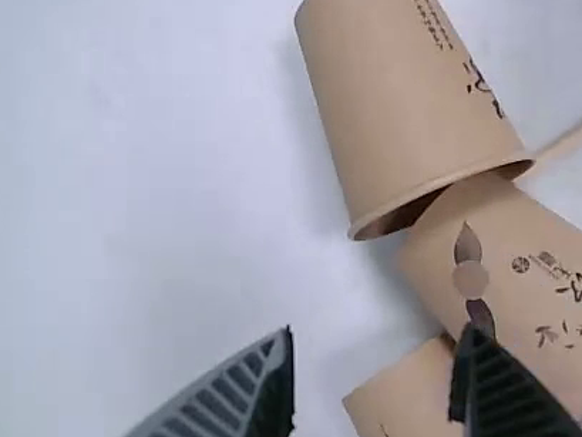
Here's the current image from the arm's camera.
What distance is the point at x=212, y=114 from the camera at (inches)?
12.2
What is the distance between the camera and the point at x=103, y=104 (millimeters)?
341
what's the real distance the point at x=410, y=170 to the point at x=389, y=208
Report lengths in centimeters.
1.4
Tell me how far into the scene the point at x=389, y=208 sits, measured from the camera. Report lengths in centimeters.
20.8
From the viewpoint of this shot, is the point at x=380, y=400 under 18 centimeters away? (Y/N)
N
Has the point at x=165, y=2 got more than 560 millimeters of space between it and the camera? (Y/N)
N
